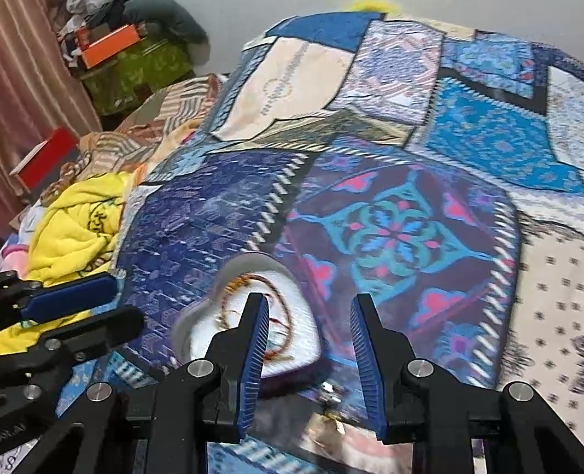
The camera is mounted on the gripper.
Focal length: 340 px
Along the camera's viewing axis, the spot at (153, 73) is 1425 millimeters out.
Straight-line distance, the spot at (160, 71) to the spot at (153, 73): 46 millimeters.
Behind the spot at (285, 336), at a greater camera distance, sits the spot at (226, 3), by 1110 millimeters.
